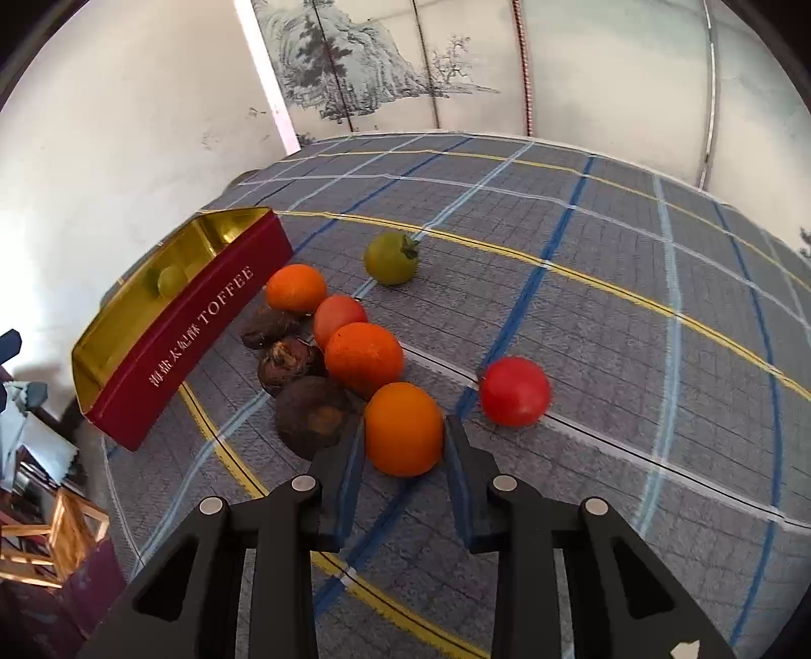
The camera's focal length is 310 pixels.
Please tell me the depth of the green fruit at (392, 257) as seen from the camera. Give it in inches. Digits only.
7.5
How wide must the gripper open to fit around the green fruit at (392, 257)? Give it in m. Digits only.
0.036
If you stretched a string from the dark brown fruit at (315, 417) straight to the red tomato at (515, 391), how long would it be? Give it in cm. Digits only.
8.6
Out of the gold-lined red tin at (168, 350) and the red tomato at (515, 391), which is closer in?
red tomato
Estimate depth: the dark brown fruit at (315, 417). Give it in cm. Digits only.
13.2
